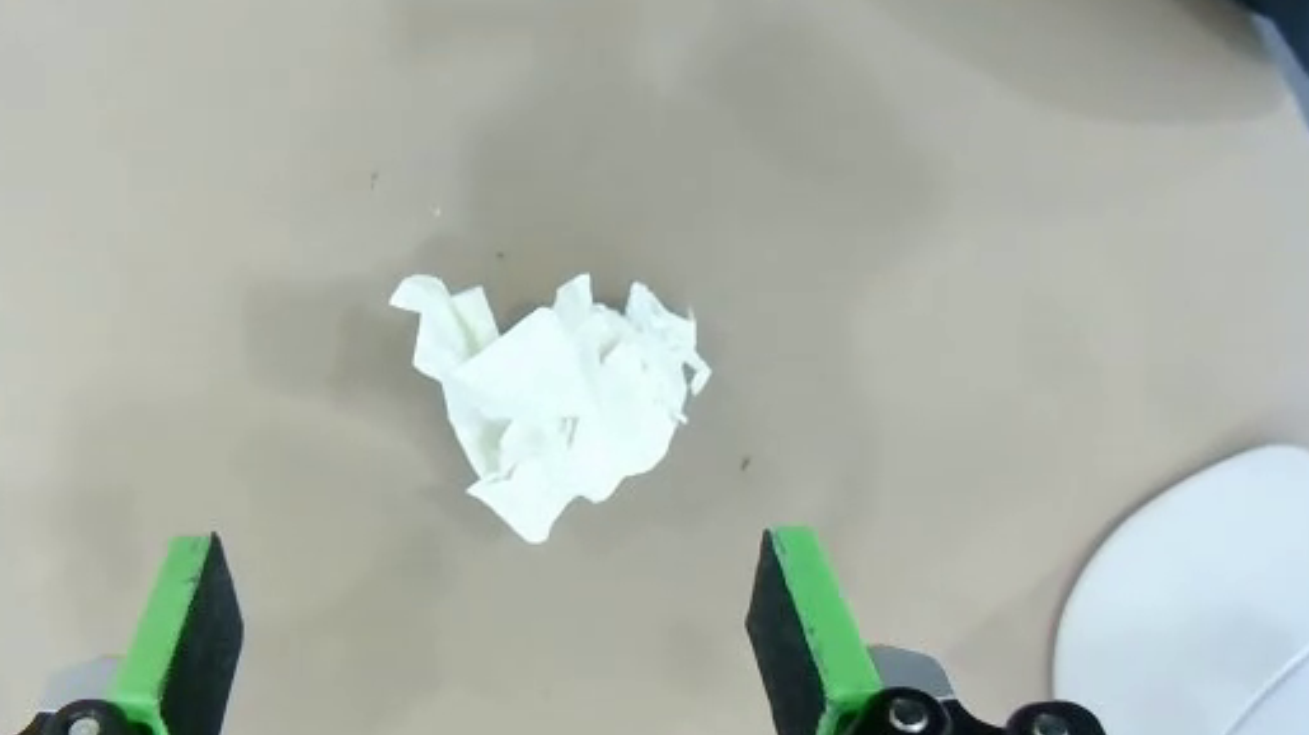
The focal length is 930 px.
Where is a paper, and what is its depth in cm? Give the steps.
Pixel: (565, 403)
Edges: (451, 419), (687, 318)
Apparent span = sqrt((687 - 451)^2 + (419 - 318)^2) = 257 px
Real span: about 6.4 cm
Distance from the camera = focal length * real span / apparent span = 930 * 6.4 / 257 = 23.2 cm
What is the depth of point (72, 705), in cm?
9.0
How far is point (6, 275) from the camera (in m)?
0.231
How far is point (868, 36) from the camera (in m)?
0.215
